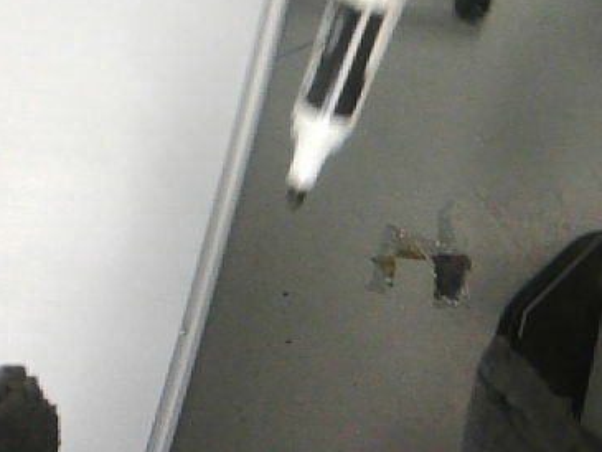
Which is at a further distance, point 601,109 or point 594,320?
point 601,109

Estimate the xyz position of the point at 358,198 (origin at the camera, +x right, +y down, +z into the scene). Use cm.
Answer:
(8.3, -3.9, 116.6)

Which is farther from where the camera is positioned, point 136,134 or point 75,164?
point 136,134

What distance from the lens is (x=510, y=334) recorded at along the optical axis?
3.420ft

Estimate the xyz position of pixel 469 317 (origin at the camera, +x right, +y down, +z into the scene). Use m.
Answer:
(0.228, 0.125, 1.112)

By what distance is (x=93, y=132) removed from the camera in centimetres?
41.0

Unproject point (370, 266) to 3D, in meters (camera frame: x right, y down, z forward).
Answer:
(0.097, 0.057, 1.143)

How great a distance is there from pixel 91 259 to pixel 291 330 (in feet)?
2.413

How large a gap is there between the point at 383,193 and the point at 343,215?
2.52 inches

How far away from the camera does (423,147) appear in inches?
46.24

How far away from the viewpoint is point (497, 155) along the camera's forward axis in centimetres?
116.0

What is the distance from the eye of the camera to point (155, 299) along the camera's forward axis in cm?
45.1

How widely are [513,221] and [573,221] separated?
0.077 metres

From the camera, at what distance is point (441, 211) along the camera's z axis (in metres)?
1.151

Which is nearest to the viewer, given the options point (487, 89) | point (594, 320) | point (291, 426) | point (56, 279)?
point (56, 279)

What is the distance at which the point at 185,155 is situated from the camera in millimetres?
462

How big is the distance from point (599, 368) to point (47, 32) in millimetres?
699

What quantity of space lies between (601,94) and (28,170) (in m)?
0.970

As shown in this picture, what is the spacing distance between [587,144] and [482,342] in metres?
0.313

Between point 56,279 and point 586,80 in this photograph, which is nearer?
point 56,279

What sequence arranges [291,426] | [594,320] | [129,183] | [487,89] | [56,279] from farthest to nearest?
[487,89], [291,426], [594,320], [129,183], [56,279]

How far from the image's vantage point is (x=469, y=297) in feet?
3.672

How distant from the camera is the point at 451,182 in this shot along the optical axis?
1159mm
